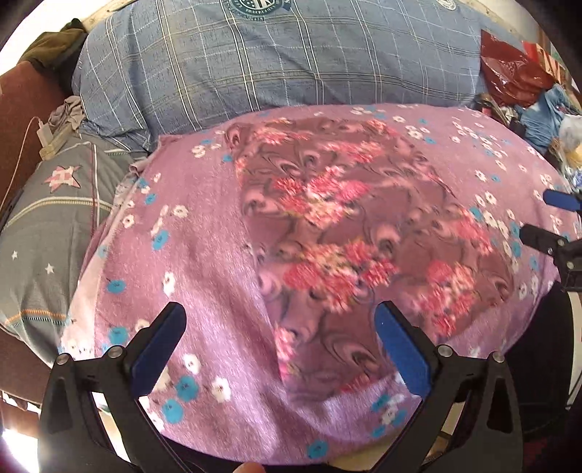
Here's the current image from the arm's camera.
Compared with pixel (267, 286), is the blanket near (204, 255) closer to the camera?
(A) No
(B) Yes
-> (A)
